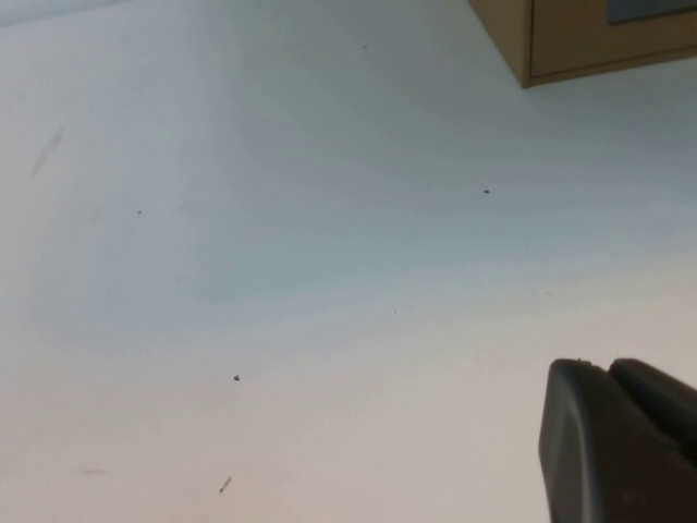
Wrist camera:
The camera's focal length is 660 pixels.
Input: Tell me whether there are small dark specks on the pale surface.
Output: Yes, there are a few.
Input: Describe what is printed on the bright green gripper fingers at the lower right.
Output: The gripper fingers at the lower right are dark grey or black rather than green, and no print is visible on them.
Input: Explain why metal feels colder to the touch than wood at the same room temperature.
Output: Metal conducts heat away from your skin faster than wood does.
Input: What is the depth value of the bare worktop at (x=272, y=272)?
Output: Depth: 30.4 cm.
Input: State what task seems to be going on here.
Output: It isn't clear, as the gripper is over a mostly empty surface and isn't visibly handling anything, though it may be moving towards or away from something.
